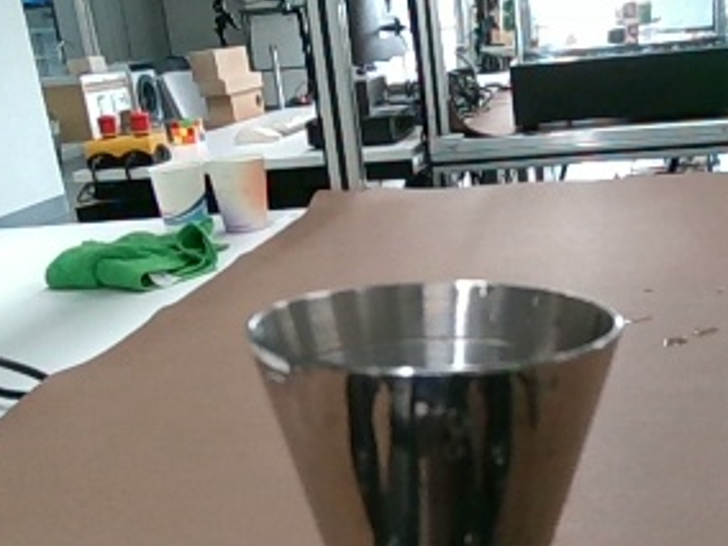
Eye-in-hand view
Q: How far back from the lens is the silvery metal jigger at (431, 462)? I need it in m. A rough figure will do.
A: 0.11
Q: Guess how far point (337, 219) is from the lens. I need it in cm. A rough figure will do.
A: 121
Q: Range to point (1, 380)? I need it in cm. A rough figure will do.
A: 76
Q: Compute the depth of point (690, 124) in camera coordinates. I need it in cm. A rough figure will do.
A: 180
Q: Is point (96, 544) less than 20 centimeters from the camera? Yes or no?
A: No
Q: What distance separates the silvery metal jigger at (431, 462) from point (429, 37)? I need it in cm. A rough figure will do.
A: 192
